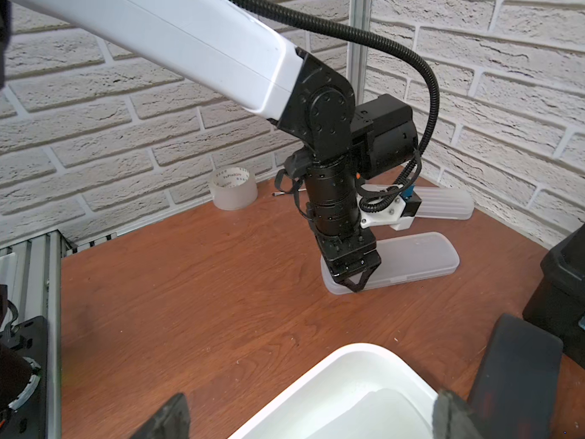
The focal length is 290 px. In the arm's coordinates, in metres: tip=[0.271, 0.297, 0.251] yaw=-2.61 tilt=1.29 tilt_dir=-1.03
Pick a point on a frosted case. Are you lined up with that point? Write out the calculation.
Frosted case: at (417, 258)
Spot straight below the gripper: below the image
Offset right in the image ~ 0.161 m
Offset up in the image ~ 0.297 m
Image right, in the arm's axes = (cos(yaw), sin(yaw)) = (cos(-2.61), sin(-2.61)) = (-0.862, -0.507)
Image up, in the arm's axes = (-sin(yaw), cos(yaw)) = (0.507, -0.862)
Move = offset right * image right + offset up * image up = 0.161 * (-0.862, -0.507) + 0.297 * (0.507, -0.862) = (0.012, -0.338) m
Target = tip + move = (0.271, 0.297) + (0.012, -0.338) = (0.283, -0.041) m
Length of the move = sqrt(0.012**2 + (-0.338)**2) = 0.338 m
Lined up (within 0.02 m)? 0.338 >= 0.02, so no
